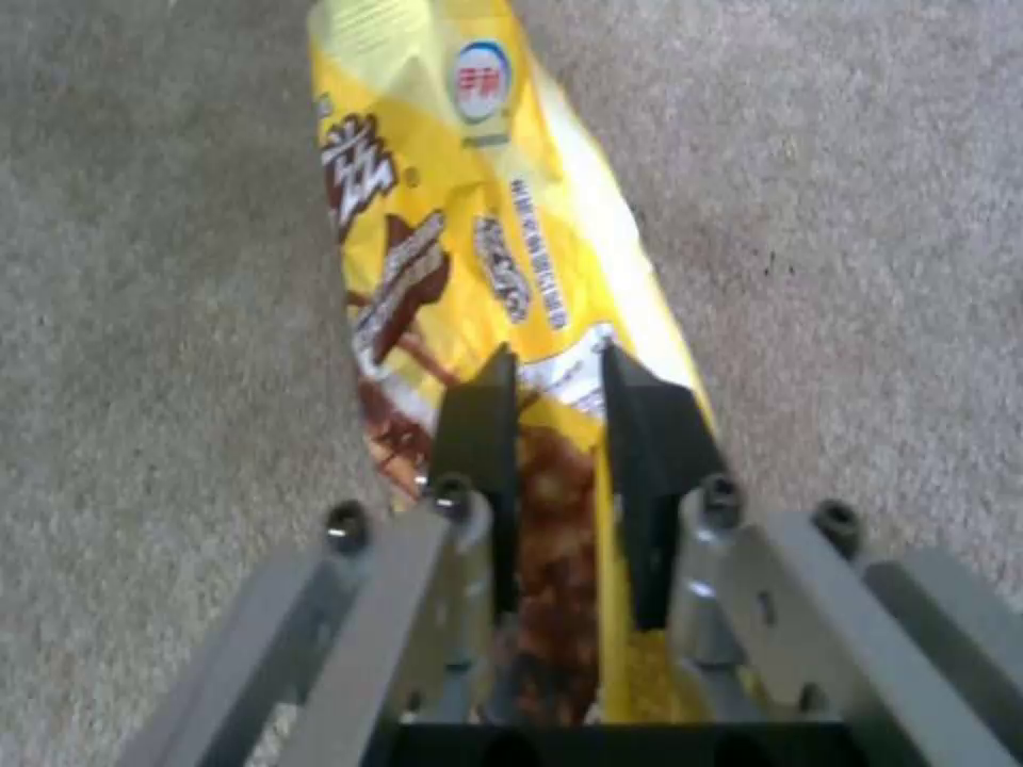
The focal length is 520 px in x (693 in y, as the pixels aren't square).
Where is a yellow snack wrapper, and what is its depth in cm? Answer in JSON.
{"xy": [481, 219], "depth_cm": 13.0}
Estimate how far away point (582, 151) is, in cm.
13.6
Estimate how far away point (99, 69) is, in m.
0.195
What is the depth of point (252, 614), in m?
0.069
